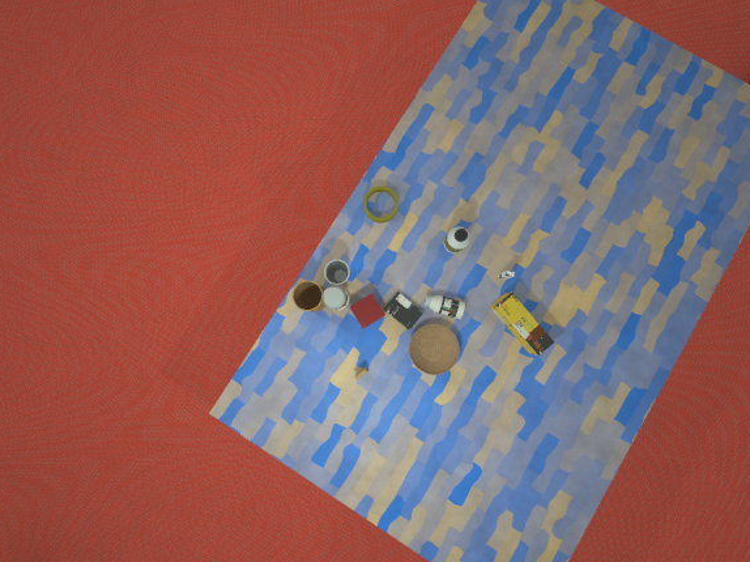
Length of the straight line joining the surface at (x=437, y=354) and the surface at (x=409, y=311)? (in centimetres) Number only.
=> 12.9
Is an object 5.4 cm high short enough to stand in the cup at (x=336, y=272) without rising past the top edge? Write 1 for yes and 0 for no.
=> 1
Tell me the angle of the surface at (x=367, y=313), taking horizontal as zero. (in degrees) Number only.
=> 0
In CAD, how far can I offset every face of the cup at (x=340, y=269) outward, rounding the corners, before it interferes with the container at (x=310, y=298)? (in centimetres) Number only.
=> 1.9
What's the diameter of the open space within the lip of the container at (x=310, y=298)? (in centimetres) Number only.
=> 6.5
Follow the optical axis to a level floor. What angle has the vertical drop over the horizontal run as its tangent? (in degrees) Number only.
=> 85
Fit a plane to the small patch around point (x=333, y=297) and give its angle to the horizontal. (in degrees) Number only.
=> 0
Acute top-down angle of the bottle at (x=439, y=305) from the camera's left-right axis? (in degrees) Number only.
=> 16
